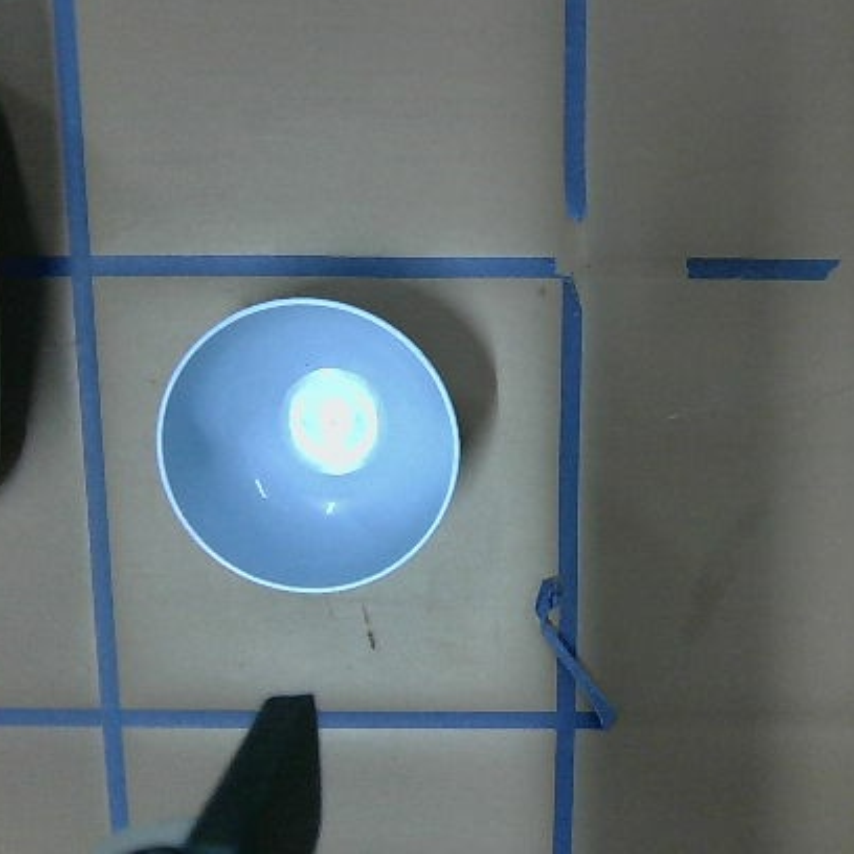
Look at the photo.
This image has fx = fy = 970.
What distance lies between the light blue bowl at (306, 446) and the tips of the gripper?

356 millimetres.

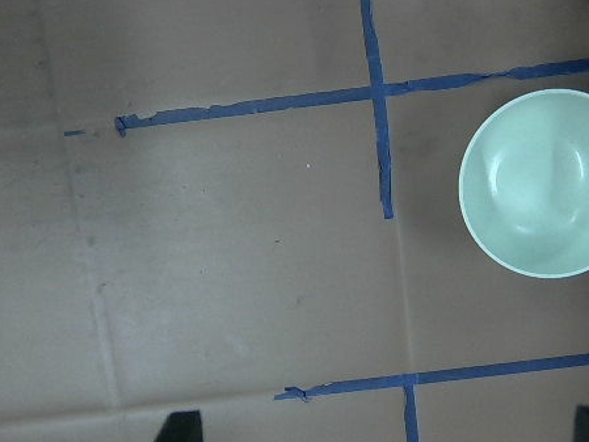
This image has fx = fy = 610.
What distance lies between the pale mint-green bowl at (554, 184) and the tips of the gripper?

365 millimetres.

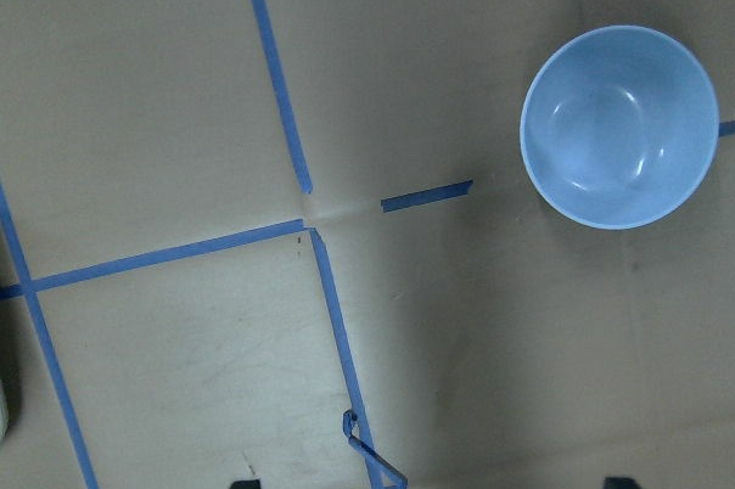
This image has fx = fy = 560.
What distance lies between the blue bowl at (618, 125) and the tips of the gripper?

356 millimetres.

